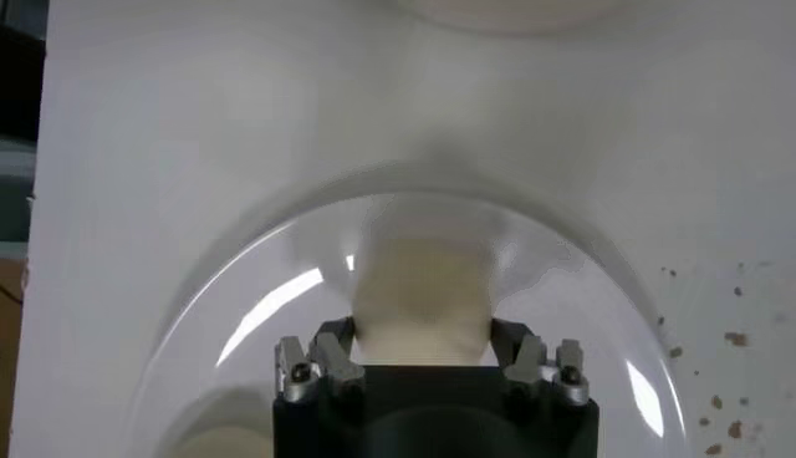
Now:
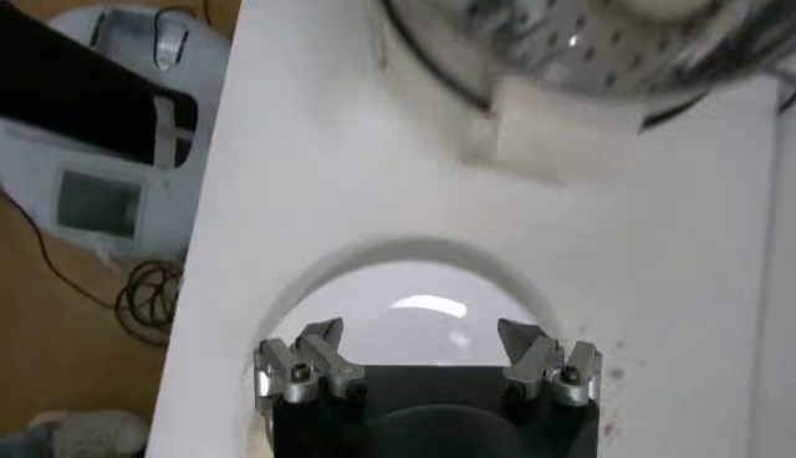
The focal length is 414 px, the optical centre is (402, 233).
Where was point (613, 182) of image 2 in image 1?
[694, 37]
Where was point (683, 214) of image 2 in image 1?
out of view
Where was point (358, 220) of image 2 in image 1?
[296, 147]
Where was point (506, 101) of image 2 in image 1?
out of view
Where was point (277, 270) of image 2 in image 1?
[178, 241]
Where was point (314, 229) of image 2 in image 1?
[227, 170]
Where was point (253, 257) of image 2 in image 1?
[137, 225]
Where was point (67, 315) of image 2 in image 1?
hidden
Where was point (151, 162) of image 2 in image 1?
hidden
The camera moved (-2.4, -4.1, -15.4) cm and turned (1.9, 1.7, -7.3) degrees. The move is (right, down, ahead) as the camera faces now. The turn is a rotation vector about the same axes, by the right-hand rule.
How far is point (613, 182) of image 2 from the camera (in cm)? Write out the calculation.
Match in image 1: (694, 37)
Lens distortion: small
Without the rotation = (694, 37) rotated by (-1.9, -1.7, 7.3) degrees = (693, 94)
Disparity in y = 94 - 182 = -88 px
Pixels from centre = 94 - 233 = -139 px
Depth = (focal length * move down - pixels from centre * move ahead) / disparity = (414 * (-4.1) - (-139) * (-15.4)) / (-88) = (-1697.4 - 2140.6) / (-88) = -3838 / (-88) = 43.6 cm
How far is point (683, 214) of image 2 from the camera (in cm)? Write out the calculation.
Match in image 1: out of view, so can't triangulate
Depth by eye ~ 43.8 cm
